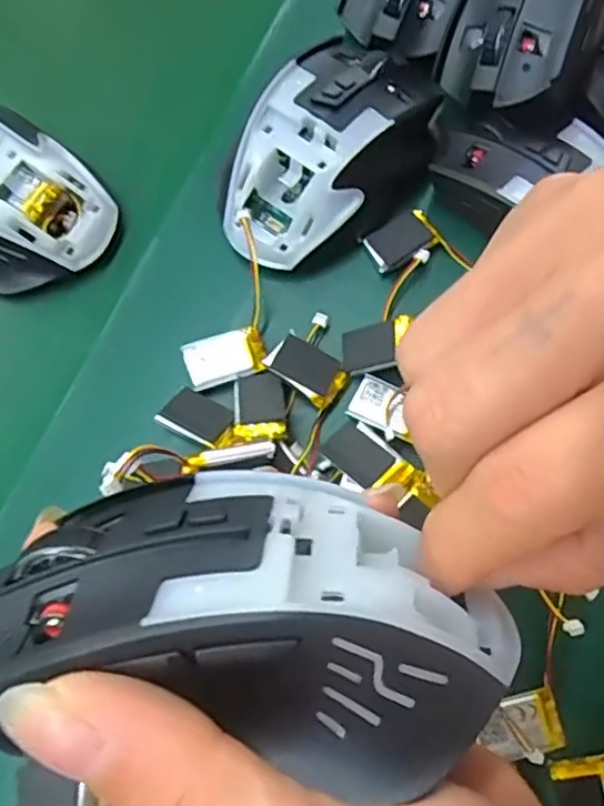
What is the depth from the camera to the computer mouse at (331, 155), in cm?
28.3
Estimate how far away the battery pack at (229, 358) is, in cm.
26.9
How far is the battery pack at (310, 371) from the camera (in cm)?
26.7
